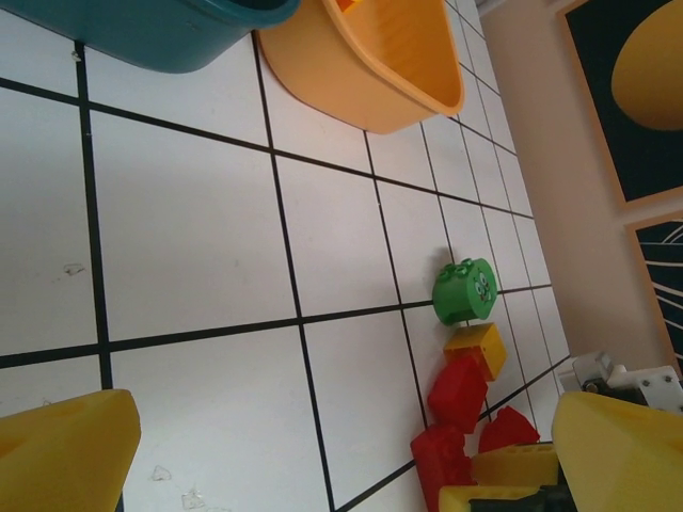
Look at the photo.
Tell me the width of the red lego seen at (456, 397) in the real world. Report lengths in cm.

3.8

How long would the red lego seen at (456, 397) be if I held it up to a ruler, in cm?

5.4

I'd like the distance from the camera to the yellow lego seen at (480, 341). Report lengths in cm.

31.9

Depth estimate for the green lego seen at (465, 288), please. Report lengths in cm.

32.4

